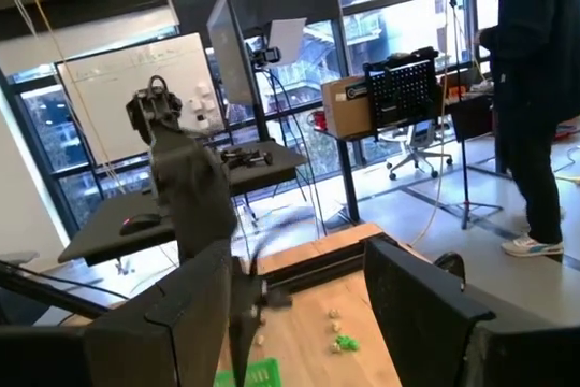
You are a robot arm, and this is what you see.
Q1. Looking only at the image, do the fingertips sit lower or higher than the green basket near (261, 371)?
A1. Higher.

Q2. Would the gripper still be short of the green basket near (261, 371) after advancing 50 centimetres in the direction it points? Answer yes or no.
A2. No.

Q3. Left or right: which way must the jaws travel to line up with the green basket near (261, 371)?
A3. Left.

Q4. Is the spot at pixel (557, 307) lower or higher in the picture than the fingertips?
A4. Lower.

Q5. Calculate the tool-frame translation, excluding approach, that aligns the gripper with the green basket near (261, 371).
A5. Left: 2.2 centimetres and down: 31.9 centimetres.

